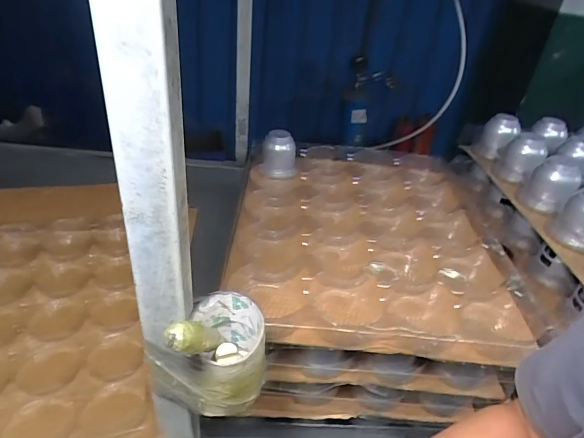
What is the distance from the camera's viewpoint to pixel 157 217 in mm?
308

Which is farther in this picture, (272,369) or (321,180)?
(321,180)

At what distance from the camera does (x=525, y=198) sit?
74.6cm

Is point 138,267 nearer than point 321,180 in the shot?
Yes

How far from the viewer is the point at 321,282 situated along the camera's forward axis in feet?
2.005

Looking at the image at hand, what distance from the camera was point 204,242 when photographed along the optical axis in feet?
4.599

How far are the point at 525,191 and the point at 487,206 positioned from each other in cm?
11.8

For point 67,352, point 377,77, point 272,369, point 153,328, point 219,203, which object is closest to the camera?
point 153,328

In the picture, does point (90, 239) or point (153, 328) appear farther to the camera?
point (90, 239)

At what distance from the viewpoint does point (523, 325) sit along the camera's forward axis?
1.951ft

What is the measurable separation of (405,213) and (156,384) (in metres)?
0.571

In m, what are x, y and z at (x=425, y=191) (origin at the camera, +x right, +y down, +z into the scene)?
(0.283, -0.058, 0.875)

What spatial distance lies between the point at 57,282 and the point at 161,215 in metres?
0.754

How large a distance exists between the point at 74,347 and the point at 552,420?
77.9 cm

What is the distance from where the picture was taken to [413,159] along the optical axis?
0.958m

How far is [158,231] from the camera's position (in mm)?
315

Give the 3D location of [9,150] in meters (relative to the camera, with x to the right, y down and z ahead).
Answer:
(-1.072, -0.262, 1.564)

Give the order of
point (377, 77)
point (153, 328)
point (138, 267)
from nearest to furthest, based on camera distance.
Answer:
1. point (138, 267)
2. point (153, 328)
3. point (377, 77)

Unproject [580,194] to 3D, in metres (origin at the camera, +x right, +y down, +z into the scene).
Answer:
(0.447, -0.039, 0.637)

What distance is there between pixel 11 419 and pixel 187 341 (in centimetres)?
53.8

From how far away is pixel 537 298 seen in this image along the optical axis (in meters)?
0.681

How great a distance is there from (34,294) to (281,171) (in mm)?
574

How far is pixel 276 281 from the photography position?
0.618m
